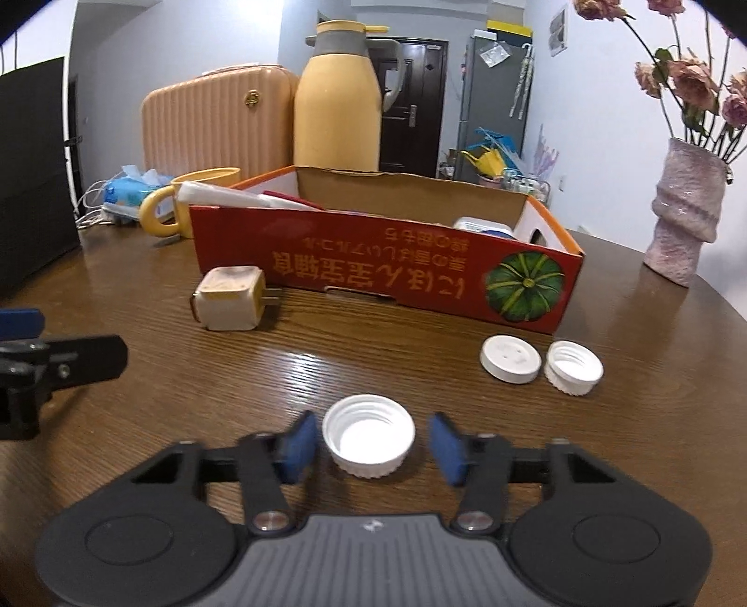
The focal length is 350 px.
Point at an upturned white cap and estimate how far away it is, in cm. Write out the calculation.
Position in the image: (369, 441)
Opposite edges: (326, 412), (406, 457)
Size in the image = sqrt((406 - 326)**2 + (457 - 412)**2) = 92 px
True size ~ 3.9 cm
Distance = focal length * true size / size in the image = 350 * 3.9 / 92 = 14.8 cm
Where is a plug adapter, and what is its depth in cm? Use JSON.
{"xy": [231, 299], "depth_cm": 22.1}
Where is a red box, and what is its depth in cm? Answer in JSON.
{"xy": [374, 271], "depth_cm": 26.1}
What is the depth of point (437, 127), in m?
3.892
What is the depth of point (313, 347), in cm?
22.7
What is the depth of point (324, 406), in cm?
18.5
